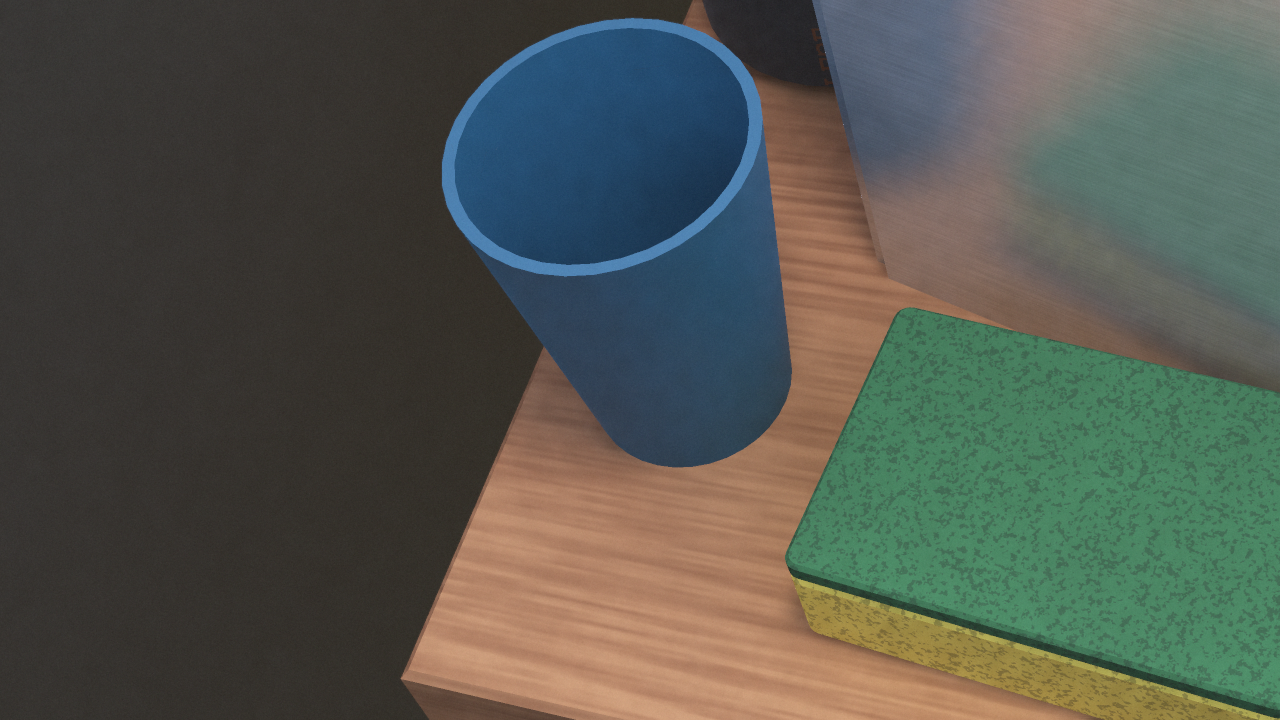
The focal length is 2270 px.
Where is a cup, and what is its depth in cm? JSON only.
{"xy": [619, 185], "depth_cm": 55.4}
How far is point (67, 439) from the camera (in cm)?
77.9
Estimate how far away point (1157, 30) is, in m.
0.436
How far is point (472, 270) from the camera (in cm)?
104.3
